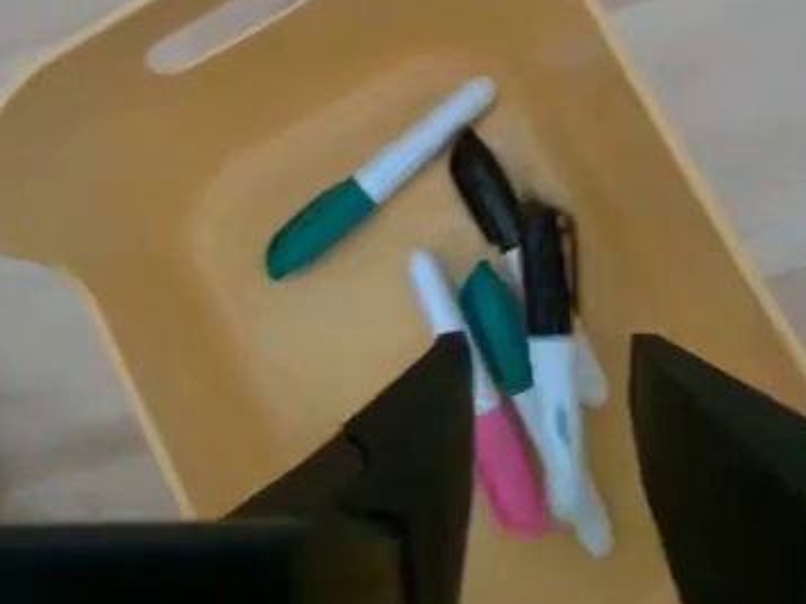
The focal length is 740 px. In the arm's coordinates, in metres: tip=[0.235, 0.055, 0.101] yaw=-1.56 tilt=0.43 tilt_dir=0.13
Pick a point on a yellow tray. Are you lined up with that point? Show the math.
Yellow tray: pixel (85, 157)
Spot straight below the gripper: (532, 329)
Offset right in the picture ≈ -0.111 m
Offset up in the picture ≈ 0.043 m
Picture right, in the arm's axes = (cos(yaw), sin(yaw)) = (cos(-1.56), sin(-1.56)) = (0.011, -1.000)
Picture up, in the arm's axes = (-sin(yaw), cos(yaw)) = (1.000, 0.011)
Move = offset right * picture right + offset up * picture up = -0.111 * (0.011, -1.000) + 0.043 * (1.000, 0.011) = (0.042, 0.111) m
Target = tip + move = (0.235, 0.055) + (0.042, 0.111) = (0.277, 0.166) m
Distance to move = sqrt(0.042^2 + 0.111^2) = 0.119 m
Lined up (within 0.02 m)? 0.119 >= 0.02, so no
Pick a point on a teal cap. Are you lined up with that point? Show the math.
Teal cap: pixel (321, 225)
Spot straight below the gripper: (532, 329)
Offset right in the picture ≈ -0.062 m
Offset up in the picture ≈ 0.029 m
Picture right, in the arm's axes = (cos(yaw), sin(yaw)) = (cos(-1.56), sin(-1.56)) = (0.011, -1.000)
Picture up, in the arm's axes = (-sin(yaw), cos(yaw)) = (1.000, 0.011)
Move = offset right * picture right + offset up * picture up = -0.062 * (0.011, -1.000) + 0.029 * (1.000, 0.011) = (0.028, 0.062) m
Target = tip + move = (0.235, 0.055) + (0.028, 0.062) = (0.263, 0.117) m
Distance to move = sqrt(0.028^2 + 0.062^2) = 0.068 m
Lined up (within 0.02 m)? 0.068 >= 0.02, so no
